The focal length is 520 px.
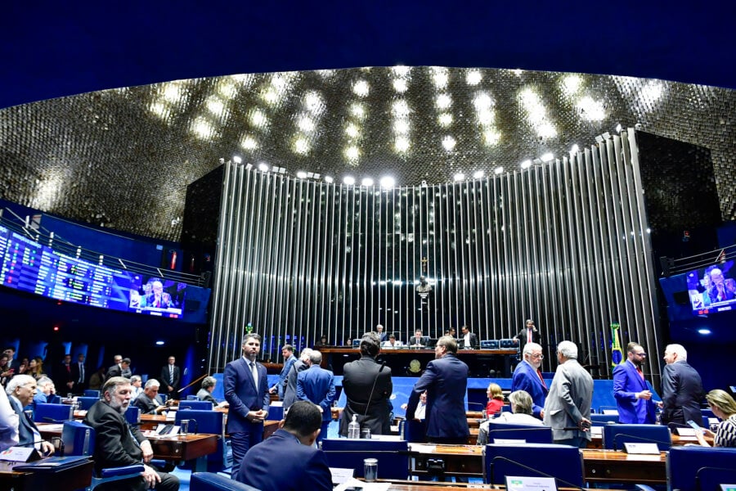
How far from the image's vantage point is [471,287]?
16.1 meters

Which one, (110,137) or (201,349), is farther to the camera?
(201,349)

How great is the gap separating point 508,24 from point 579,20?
334mm

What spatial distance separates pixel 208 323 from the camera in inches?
578

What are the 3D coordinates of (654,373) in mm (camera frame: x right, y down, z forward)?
(6450, 2880, 11656)

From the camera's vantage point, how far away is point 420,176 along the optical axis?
17.7 meters

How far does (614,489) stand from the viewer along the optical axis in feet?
9.62

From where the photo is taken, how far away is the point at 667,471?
2.44 meters

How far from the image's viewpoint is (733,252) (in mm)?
10758

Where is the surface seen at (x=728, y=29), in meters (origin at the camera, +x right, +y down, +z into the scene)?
(1.81, -1.08, 2.60)

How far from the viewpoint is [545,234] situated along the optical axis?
1514 centimetres

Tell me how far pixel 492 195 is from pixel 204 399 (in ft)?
38.9

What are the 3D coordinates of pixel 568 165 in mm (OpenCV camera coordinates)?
(5790, -2299, 14938)

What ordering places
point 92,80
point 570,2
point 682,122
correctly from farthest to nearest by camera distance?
point 682,122 > point 92,80 > point 570,2

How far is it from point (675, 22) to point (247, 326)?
14049 mm

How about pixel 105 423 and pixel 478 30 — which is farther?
pixel 105 423

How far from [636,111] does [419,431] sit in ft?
37.6

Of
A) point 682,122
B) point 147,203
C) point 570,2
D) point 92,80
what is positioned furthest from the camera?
point 147,203

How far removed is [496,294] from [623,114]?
236 inches

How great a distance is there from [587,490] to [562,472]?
20 cm

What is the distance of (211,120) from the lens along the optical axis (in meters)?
14.5

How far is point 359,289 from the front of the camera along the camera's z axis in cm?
1692

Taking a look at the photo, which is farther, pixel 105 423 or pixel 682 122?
pixel 682 122
